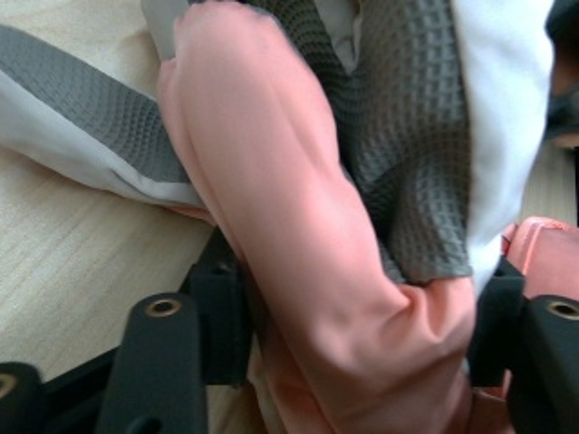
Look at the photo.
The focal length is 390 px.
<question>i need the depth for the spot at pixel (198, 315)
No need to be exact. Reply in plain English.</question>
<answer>The spot at pixel (198, 315) appears at a camera distance of 0.07 meters.</answer>
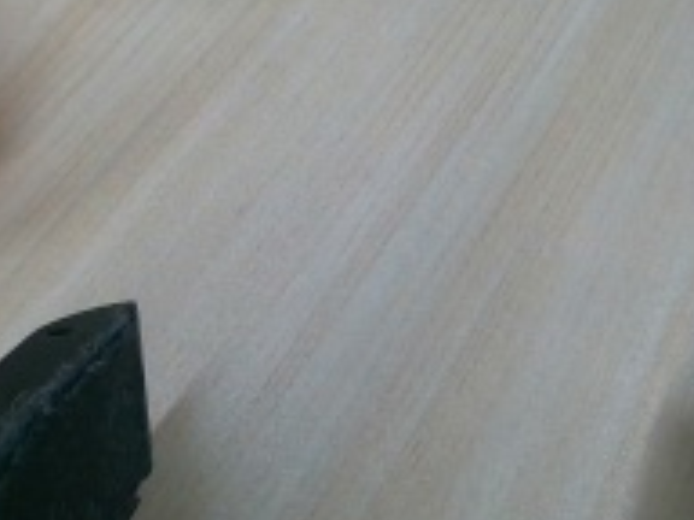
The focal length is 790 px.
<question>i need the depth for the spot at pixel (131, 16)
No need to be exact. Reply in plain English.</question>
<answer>The spot at pixel (131, 16) appears at a camera distance of 0.15 meters.</answer>
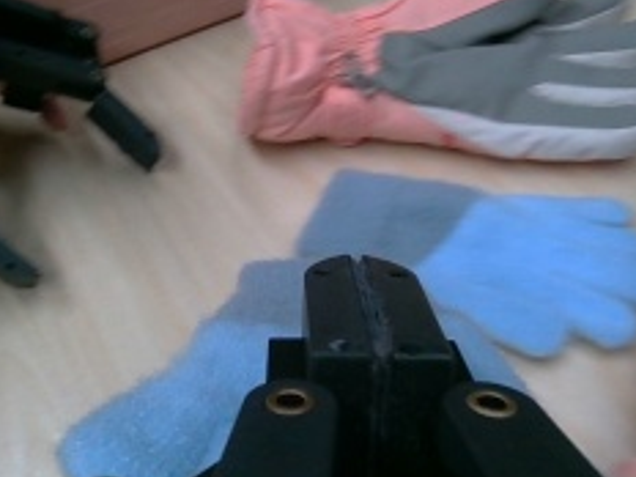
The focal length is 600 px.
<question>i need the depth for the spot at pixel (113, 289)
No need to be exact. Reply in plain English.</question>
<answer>The spot at pixel (113, 289) appears at a camera distance of 0.25 meters.</answer>
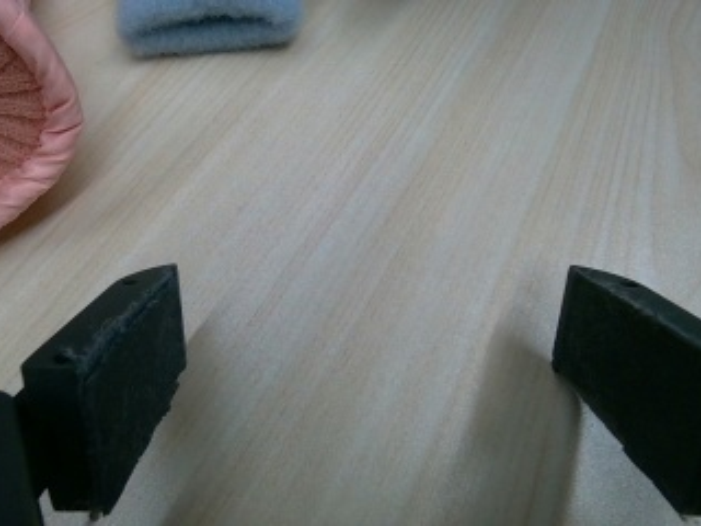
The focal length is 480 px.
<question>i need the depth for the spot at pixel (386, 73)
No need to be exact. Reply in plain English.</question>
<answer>The spot at pixel (386, 73) appears at a camera distance of 0.15 meters.</answer>
